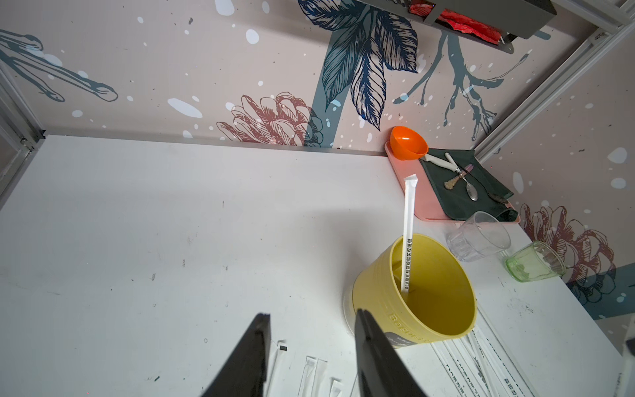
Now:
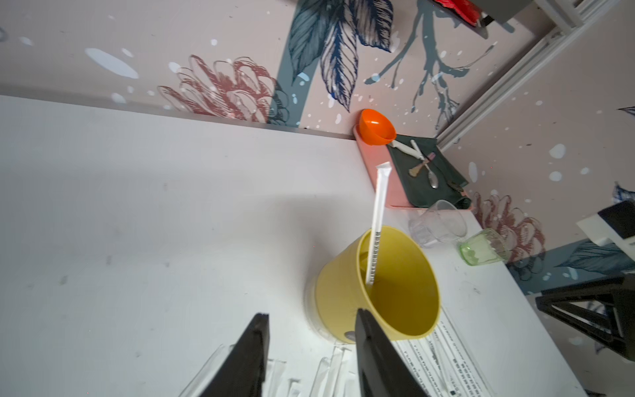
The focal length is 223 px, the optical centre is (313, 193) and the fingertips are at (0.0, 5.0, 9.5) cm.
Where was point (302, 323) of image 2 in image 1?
[341, 327]
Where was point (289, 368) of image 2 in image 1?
[330, 367]
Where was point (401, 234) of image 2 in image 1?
[434, 242]
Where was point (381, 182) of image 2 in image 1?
[409, 192]
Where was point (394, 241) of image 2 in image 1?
[427, 249]
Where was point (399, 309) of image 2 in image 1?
[437, 315]
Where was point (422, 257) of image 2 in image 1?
[455, 263]
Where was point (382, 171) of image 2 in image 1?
[410, 182]
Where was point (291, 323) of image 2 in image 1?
[331, 326]
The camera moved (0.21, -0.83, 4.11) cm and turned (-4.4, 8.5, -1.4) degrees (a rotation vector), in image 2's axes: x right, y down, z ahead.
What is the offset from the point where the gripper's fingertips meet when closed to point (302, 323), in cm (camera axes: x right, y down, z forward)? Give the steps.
In image 1: (341, 327)
Lens distortion: small
Corrected for the turn = (341, 327) rotated by (4.4, -8.5, 1.4) degrees = (304, 304)
Parallax in y = 304 − 323 = -19 px
Pixels from centre = 304 − 193 = 111 px
Depth = (focal length × move down − pixels from centre × move ahead) / parallax = (223 × (-0.83) − 111 × 4.11) / (-19) = (-185.09 − 456.21) / (-19) = -641.3 / (-19) = 33.8 cm
Right of the camera ≈ -1.6 cm
Down from the camera ≈ 18.5 cm
From the fingertips = (right, down, depth) − fingertips = (-1.6, 18.5, 33.8) − (0.0, 5.0, 9.5) = (-1.6, 13.5, 24.3) cm
Would the fingertips close on that exact spot? no
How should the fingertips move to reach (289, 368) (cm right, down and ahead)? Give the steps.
In image 1: (330, 367)
Lens distortion: small
Corrected for the turn = (330, 367) rotated by (4.4, -8.5, 1.4) degrees = (293, 341)
Parallax in y = 341 − 368 = -27 px
Pixels from centre = 341 − 193 = 148 px
Depth = (focal length × move down − pixels from centre × move ahead) / parallax = (223 × (-0.83) − 148 × 4.11) / (-27) = (-185.09 − 608.28) / (-27) = -793.37 / (-27) = 29.4 cm
Right of the camera ≈ -3.1 cm
Down from the camera ≈ 21.5 cm
From the fingertips = (right, down, depth) − fingertips = (-3.1, 21.5, 29.4) − (0.0, 5.0, 9.5) = (-3.1, 16.5, 19.9) cm
Would the fingertips close on that exact spot? no
